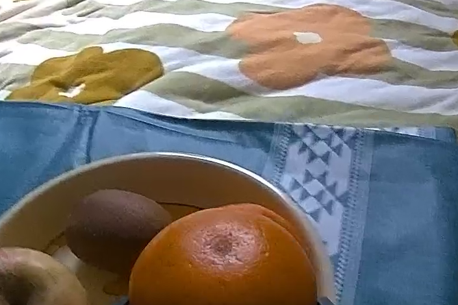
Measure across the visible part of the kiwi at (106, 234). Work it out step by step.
True size ≈ 4.9 cm
Endpoints: (85, 262), (138, 194)
Size in pixels = √((138 - 85)² + (262 - 194)²) = 86 px
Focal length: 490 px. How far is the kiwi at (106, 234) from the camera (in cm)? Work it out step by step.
Depth = focal length × true size / size in pixels = 490 × 4.9 / 86 = 27.9 cm
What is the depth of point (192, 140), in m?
0.366
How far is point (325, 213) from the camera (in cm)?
30.3
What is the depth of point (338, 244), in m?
0.283
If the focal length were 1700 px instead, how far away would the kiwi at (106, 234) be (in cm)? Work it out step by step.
Depth = focal length × true size / size in pixels = 1700 × 4.9 / 86 = 96.9 cm
